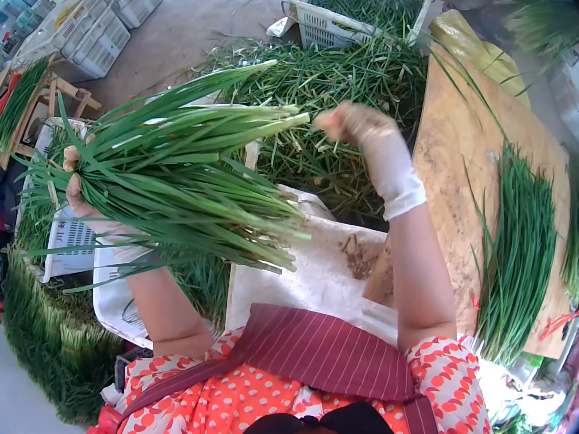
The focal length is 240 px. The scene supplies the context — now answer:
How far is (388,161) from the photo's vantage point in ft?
0.748

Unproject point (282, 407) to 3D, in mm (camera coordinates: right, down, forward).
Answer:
(-2, 175, 170)

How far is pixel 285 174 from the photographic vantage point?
63.5 cm

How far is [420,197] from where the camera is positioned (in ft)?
0.759

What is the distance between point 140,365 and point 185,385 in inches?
2.49

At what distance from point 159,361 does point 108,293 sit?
56.7 cm

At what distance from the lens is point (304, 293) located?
33.4cm

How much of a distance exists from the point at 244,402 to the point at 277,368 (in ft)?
0.169

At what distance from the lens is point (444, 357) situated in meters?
0.183

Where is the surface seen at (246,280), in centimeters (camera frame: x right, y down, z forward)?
(-7.2, 10.7, 39.4)

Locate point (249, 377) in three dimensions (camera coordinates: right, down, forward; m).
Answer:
(-0.036, 0.159, 0.197)

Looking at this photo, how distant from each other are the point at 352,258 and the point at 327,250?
0.152ft

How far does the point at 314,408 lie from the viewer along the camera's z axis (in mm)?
173

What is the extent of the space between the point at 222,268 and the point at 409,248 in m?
0.548

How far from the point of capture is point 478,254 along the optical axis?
0.342 m

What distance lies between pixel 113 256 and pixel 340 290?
1.046 ft

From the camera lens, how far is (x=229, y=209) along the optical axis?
0.632 feet

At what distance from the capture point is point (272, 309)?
28.8 cm
